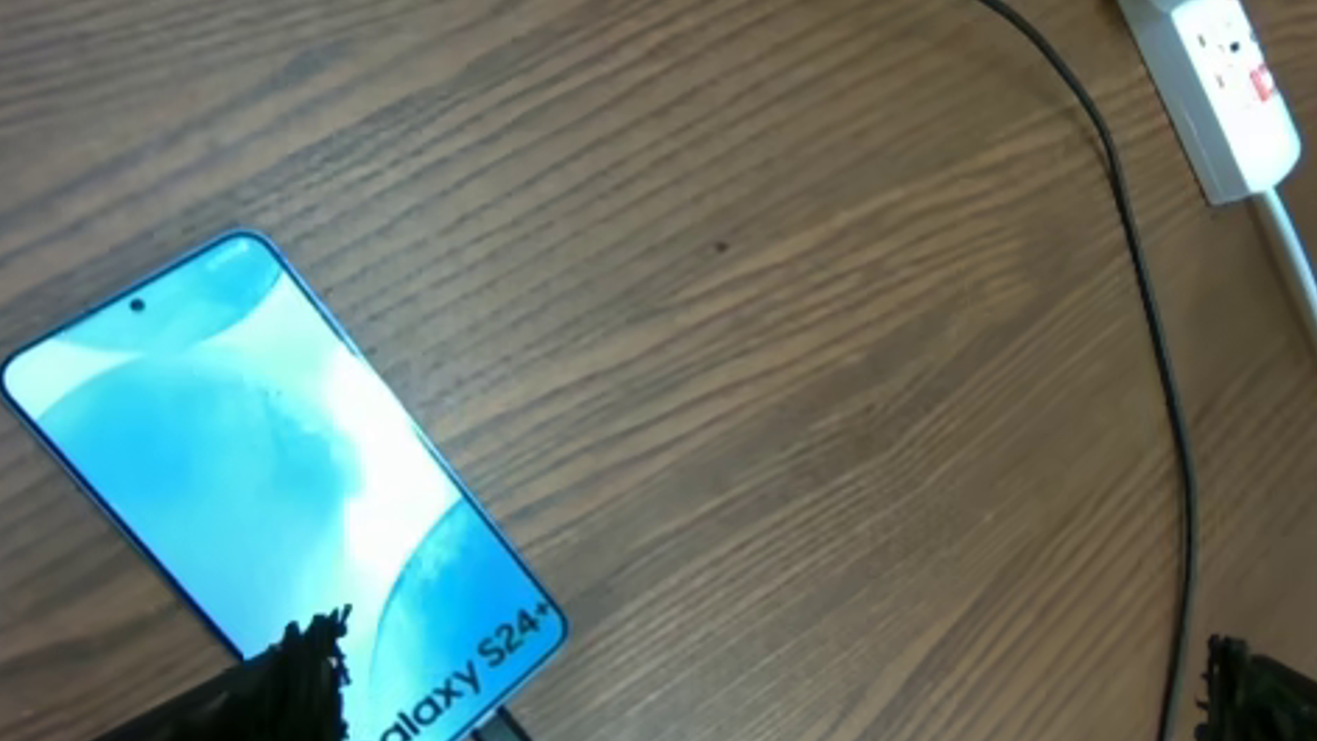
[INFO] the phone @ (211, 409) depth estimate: 25 cm
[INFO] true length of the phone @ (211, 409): 16 cm
